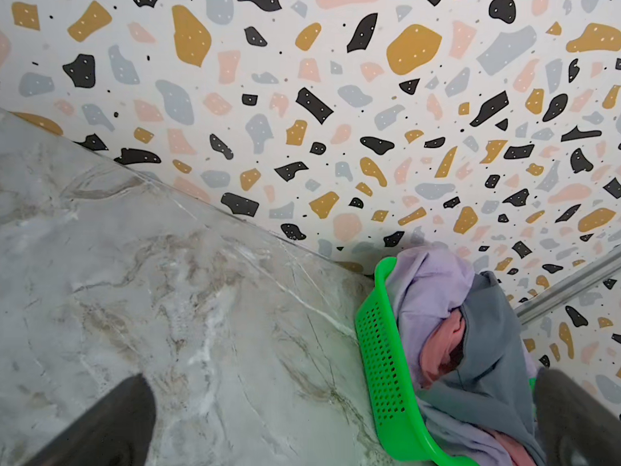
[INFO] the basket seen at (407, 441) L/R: right
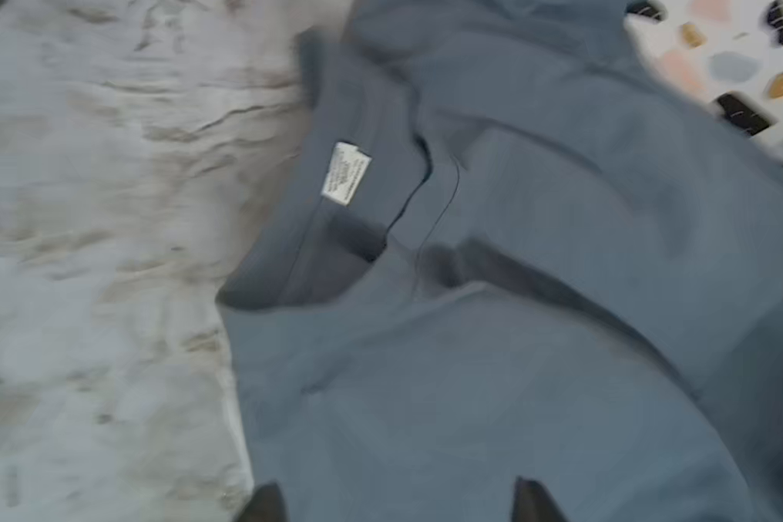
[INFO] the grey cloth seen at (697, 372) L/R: right
